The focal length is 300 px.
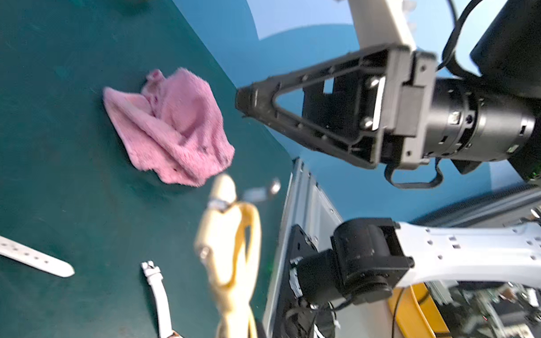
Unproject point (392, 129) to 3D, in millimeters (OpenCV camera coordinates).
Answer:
(67, -21, 174)

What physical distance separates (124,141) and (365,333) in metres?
0.530

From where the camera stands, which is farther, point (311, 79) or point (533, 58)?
point (533, 58)

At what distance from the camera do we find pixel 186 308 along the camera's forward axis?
0.275 m

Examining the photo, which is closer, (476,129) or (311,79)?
(311,79)

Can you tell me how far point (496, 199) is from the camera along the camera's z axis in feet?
2.186

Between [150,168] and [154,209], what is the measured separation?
0.044 metres

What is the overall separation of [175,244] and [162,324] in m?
0.071

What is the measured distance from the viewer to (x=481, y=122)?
0.210 metres

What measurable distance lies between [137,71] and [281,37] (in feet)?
1.031

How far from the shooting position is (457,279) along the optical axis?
40.4 centimetres

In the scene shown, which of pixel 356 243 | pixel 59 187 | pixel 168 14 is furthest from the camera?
pixel 168 14

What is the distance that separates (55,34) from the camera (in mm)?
274

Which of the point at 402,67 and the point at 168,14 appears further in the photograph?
the point at 168,14

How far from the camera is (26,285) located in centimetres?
17.9

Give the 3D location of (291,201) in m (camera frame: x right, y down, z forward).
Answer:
(0.035, 0.055, 0.554)

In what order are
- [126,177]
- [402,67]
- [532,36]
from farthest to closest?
[126,177], [532,36], [402,67]

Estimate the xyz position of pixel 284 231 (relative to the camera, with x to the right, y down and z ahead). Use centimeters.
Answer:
(2.0, 9.4, 48.7)

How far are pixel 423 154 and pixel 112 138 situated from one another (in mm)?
267

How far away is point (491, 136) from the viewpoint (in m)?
0.217

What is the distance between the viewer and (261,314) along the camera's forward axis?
364 mm

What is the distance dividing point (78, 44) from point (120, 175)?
0.476 ft

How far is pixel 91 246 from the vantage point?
224 mm
